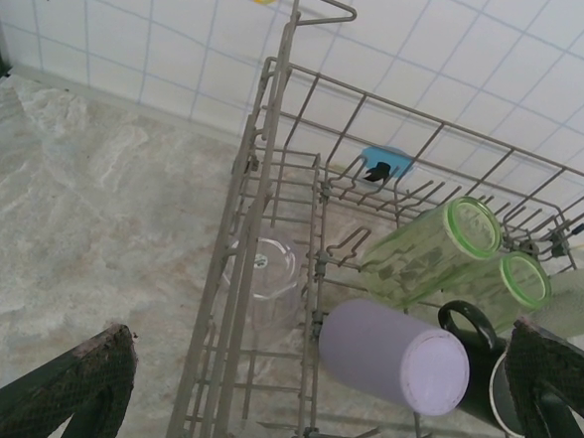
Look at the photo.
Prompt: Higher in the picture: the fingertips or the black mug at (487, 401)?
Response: In the picture, the fingertips appear higher than the black mug at (487, 401).

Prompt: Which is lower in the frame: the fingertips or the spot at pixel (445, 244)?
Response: The fingertips are lower in the frame.

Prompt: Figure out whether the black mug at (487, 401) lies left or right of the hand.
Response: I'd say right.

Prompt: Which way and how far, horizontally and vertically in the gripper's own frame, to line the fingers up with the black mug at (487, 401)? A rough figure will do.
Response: Move 14 cm to the right and 22 cm down.

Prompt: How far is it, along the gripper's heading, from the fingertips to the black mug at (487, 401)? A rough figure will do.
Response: Roughly 15 cm.

